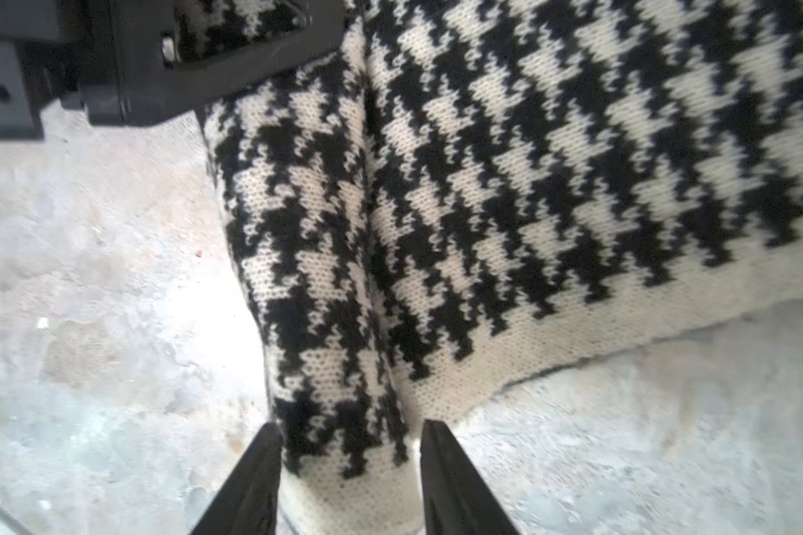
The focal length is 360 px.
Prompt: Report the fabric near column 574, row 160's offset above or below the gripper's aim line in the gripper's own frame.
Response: It's 4.6 centimetres up in the gripper's frame.

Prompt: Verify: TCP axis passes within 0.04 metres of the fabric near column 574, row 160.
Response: Nope.

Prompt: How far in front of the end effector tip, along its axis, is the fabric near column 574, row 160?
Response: 7.5 centimetres in the pointing direction.

